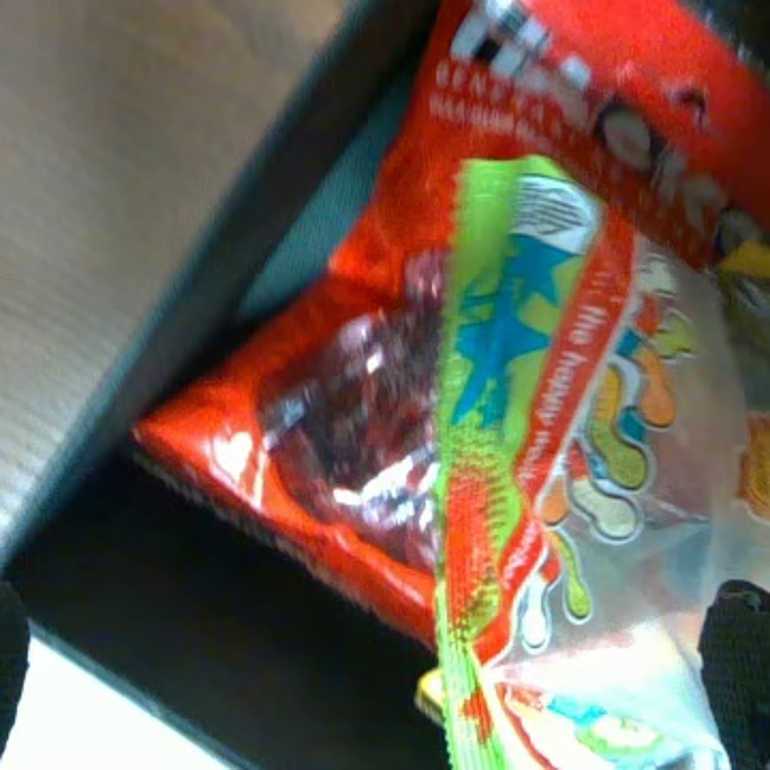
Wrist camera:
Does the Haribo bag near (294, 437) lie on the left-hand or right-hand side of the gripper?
From what I can see, left.
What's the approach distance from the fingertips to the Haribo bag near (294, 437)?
About 68 millimetres.
